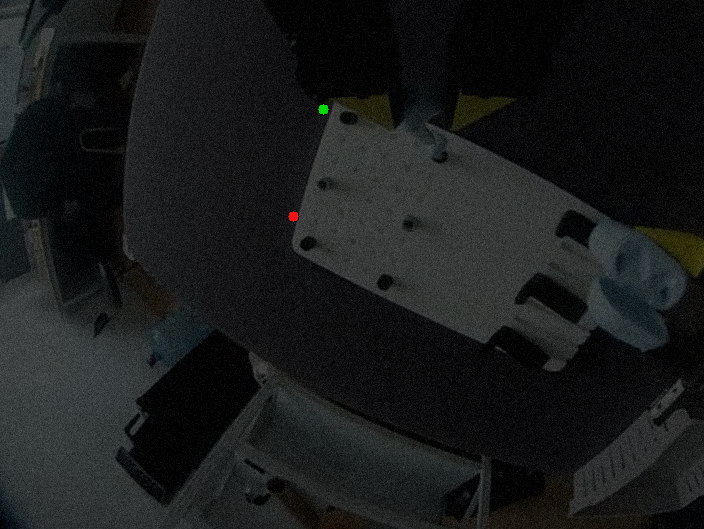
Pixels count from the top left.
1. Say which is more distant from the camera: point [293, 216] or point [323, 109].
point [293, 216]
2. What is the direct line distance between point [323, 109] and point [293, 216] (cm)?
10.6
